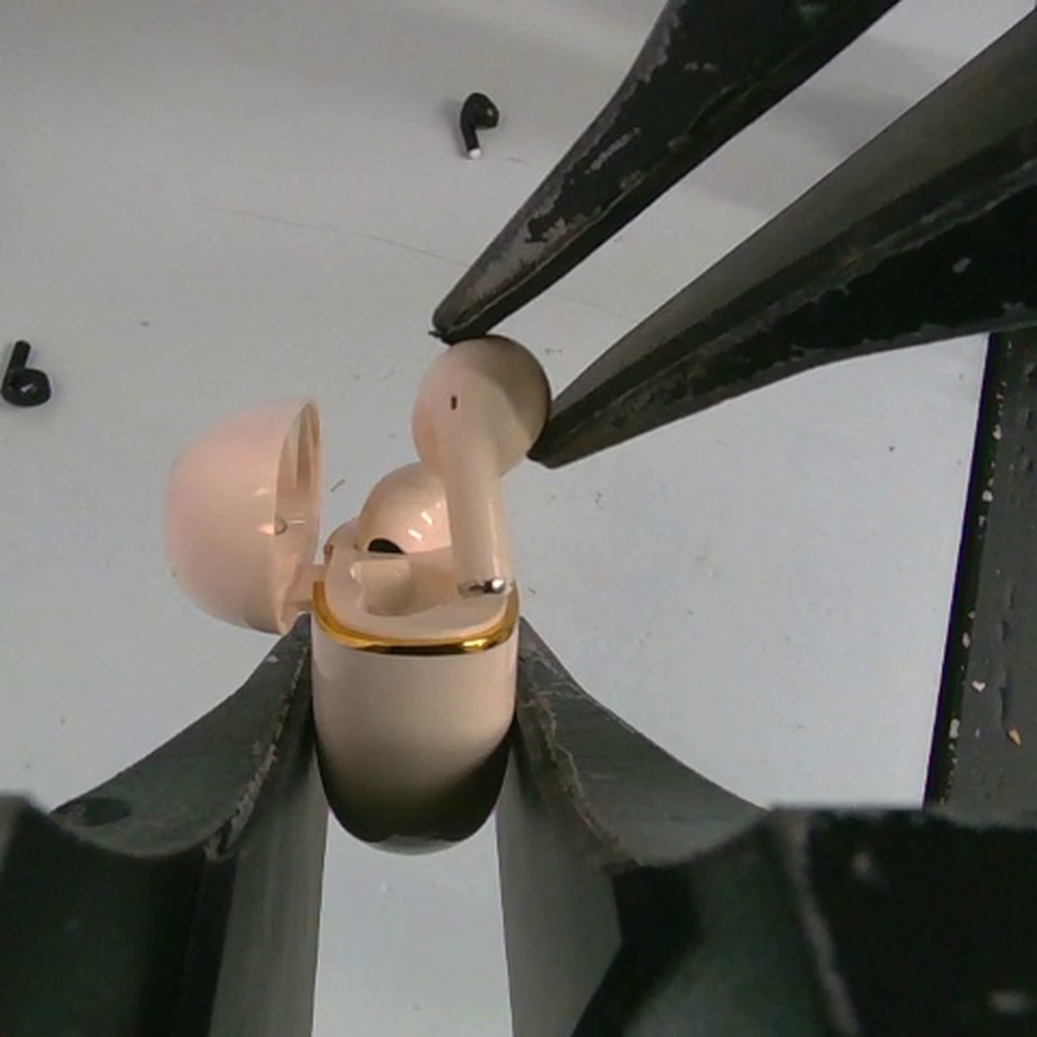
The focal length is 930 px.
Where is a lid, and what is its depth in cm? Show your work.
Location: (243, 513)
Opposite edges: (239, 622), (245, 413)
Size in pixels = sqrt((245 - 239)^2 + (622 - 413)^2) = 209 px
Actual size: about 2.3 cm
Distance = focal length * actual size / size in pixels = 930 * 2.3 / 209 = 10.2 cm
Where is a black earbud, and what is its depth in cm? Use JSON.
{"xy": [478, 109], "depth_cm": 43.2}
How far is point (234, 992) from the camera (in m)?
0.070
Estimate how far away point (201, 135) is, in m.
0.423
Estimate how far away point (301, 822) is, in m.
0.103
